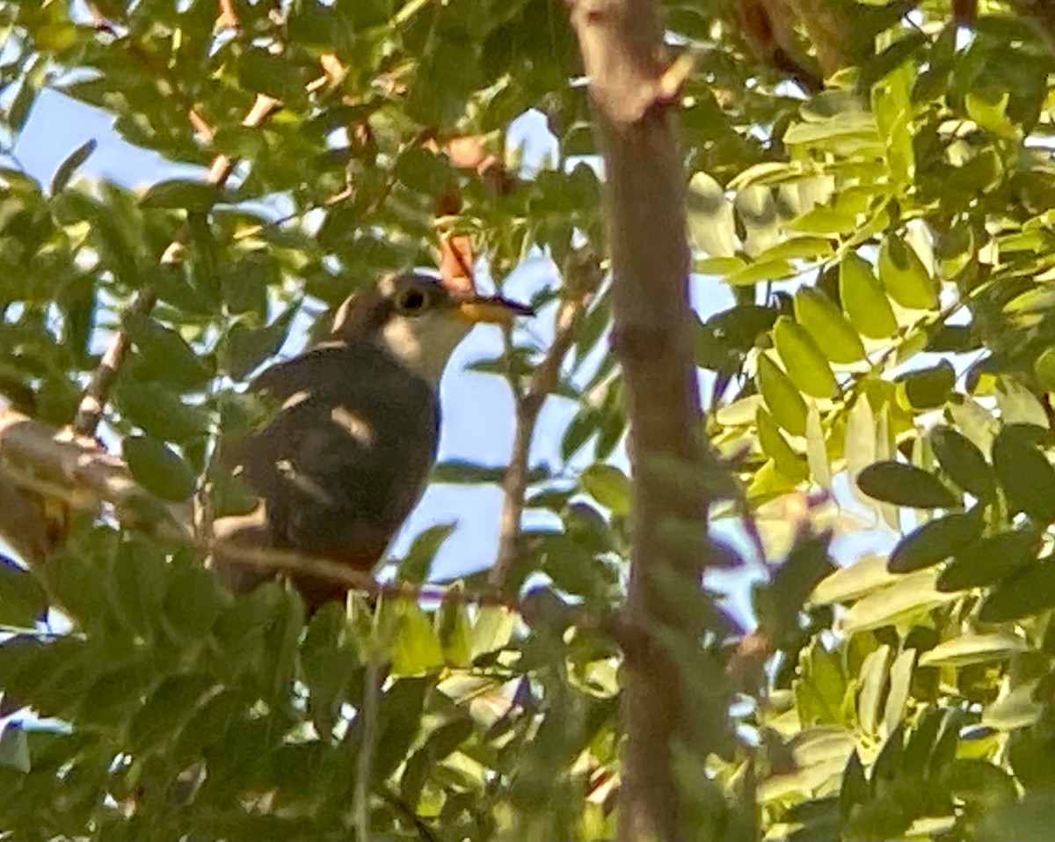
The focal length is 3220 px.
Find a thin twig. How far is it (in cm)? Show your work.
Position in the image: (528, 424)
Edge pixels: (491, 586), (592, 259)
Size in pixels = √((592 - 491)² + (586 - 259)²) = 342 px
Actual size ≈ 8.5 cm
Depth = focal length · actual size / size in pixels = 3220 · 8.5 / 342 = 80.0 cm
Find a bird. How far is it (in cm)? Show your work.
Position in the image: (352, 428)
Edge pixels: (244, 589), (441, 282)
Size in pixels = √((441 - 244)² + (589 - 282)²) = 365 px
Actual size ≈ 11.4 cm
Depth = focal length · actual size / size in pixels = 3220 · 11.4 / 365 = 100.6 cm
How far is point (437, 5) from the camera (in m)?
0.75
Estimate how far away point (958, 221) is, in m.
0.73
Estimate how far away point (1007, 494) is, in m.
0.65
